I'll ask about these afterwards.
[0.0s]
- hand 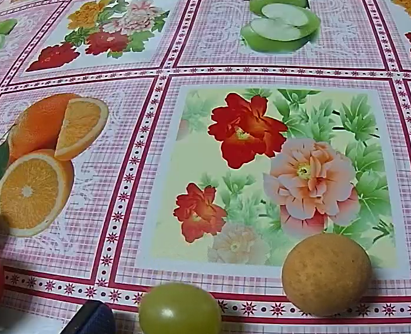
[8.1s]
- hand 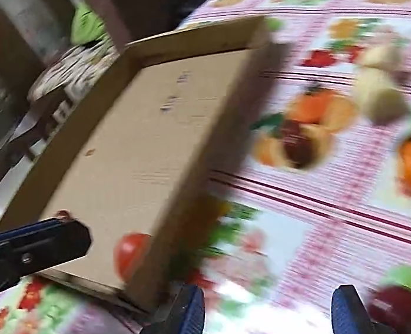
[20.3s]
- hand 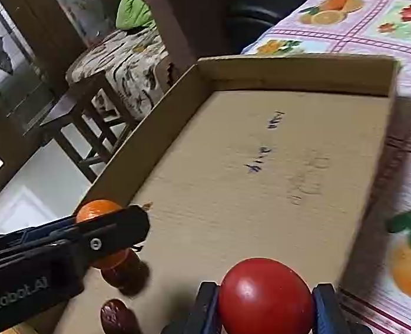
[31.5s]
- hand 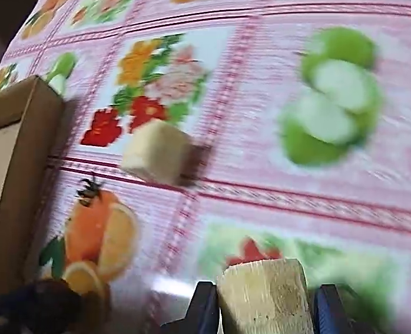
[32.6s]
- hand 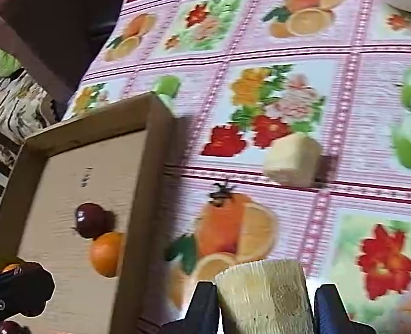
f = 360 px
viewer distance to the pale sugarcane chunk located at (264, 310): 10.3 centimeters
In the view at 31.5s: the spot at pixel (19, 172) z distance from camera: 22.9 centimeters
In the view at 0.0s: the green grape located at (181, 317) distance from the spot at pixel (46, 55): 21.5 centimeters
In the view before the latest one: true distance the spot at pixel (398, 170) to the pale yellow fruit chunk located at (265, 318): 8.7 centimeters
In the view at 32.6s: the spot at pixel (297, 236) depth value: 21.3 centimeters
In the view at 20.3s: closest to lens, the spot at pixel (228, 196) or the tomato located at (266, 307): the tomato located at (266, 307)
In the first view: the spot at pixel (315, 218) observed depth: 12.9 centimeters
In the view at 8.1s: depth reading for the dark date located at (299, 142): 23.4 centimeters
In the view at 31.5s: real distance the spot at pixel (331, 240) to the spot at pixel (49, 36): 36.2 centimeters
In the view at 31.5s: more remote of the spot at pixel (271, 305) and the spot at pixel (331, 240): the spot at pixel (331, 240)
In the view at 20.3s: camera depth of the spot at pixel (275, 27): 43.9 centimeters
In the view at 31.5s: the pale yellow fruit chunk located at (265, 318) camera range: 10.2 centimeters
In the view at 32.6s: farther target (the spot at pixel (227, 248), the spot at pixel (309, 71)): the spot at pixel (309, 71)
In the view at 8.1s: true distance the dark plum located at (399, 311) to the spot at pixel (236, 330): 8.9 centimeters
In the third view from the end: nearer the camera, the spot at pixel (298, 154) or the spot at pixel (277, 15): the spot at pixel (298, 154)
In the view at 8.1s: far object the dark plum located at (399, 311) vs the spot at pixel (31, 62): the spot at pixel (31, 62)
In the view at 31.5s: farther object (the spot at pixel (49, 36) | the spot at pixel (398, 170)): the spot at pixel (49, 36)
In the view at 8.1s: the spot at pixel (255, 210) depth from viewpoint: 23.4 centimeters
